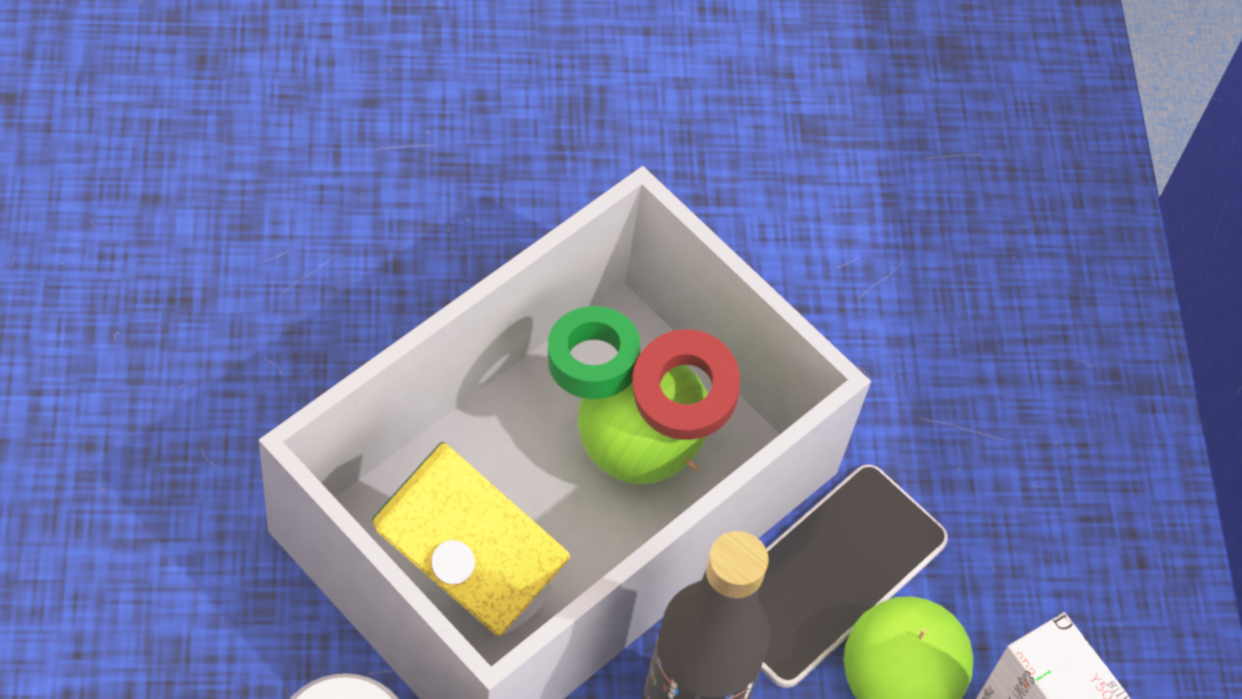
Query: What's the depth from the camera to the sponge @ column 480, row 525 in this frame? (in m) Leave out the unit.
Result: 1.32
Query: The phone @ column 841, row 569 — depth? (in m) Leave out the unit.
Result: 1.42
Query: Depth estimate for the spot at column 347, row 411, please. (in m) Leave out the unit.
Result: 1.34
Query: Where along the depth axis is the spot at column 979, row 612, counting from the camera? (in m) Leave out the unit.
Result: 1.42
